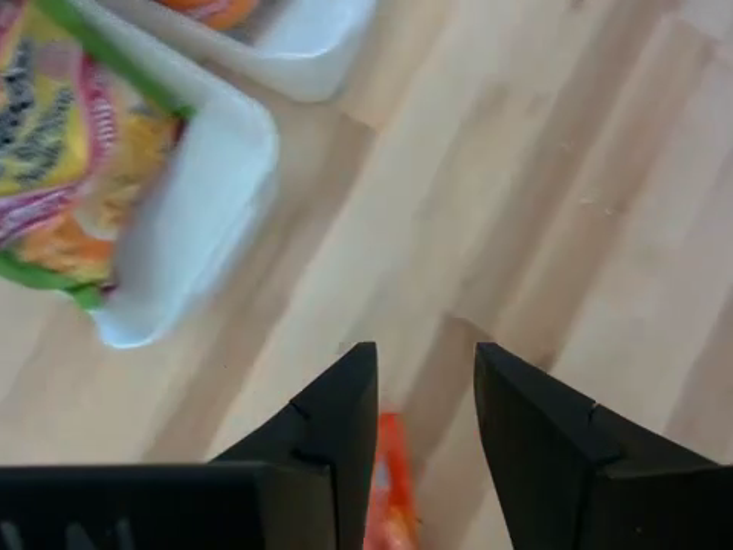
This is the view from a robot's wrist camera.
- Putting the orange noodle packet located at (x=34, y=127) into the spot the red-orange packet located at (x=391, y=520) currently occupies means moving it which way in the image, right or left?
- Right
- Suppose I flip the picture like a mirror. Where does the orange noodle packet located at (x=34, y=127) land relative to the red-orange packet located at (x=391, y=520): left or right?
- Right
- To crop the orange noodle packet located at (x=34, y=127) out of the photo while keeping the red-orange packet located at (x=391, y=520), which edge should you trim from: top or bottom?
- Top
